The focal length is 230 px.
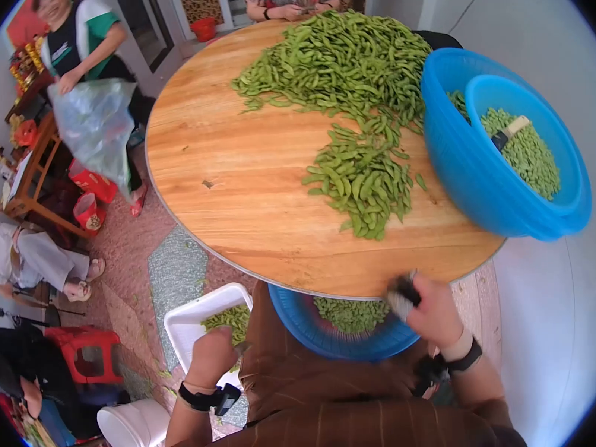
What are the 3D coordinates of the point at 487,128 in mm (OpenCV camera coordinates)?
(370, -181, 300)

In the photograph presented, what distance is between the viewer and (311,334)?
0.457m

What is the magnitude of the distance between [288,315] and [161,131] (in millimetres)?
538

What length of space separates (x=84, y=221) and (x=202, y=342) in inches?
65.31

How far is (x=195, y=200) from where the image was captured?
1.296 ft

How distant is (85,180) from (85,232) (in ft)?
1.560

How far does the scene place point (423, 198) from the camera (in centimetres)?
37.4

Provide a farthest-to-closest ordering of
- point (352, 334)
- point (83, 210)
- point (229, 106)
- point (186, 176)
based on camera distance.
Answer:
1. point (83, 210)
2. point (352, 334)
3. point (229, 106)
4. point (186, 176)

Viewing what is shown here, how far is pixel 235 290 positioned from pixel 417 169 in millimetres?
683

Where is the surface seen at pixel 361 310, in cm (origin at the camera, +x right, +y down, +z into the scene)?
(16.6, 22.8, 55.3)

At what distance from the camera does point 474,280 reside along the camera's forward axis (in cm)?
104.1

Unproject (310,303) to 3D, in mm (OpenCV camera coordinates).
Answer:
(35, 213, 589)

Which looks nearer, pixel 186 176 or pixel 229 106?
pixel 186 176

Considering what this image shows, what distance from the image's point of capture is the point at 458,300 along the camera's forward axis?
0.997m

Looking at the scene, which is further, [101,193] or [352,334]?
[101,193]

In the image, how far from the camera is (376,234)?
35.3cm

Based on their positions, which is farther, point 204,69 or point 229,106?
point 204,69

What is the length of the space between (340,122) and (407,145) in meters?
0.149

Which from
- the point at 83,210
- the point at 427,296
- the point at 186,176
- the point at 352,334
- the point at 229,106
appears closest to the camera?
the point at 427,296

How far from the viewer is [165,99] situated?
0.525m

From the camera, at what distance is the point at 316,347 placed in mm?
423

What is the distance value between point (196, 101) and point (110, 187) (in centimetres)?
131.7

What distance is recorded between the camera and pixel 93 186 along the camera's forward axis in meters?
1.128
